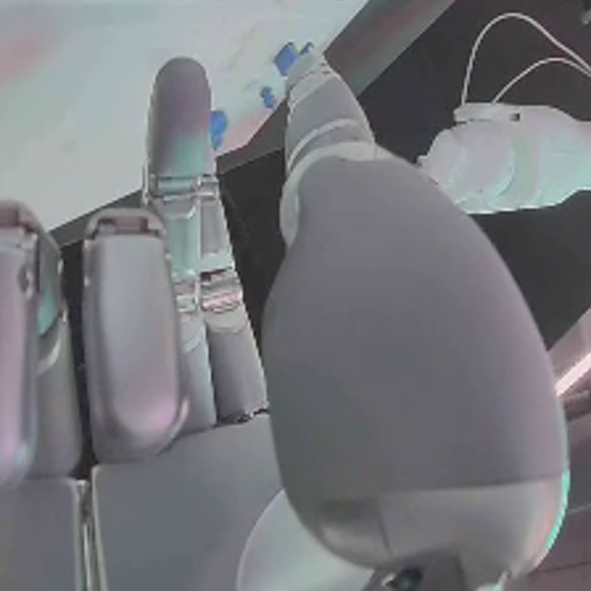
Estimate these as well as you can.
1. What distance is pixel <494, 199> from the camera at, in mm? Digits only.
393
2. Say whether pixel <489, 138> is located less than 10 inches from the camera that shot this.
no
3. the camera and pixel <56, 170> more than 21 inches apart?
no
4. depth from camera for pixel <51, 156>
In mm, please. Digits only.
200
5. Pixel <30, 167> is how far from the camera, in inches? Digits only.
7.5
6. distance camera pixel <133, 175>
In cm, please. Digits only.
32.2
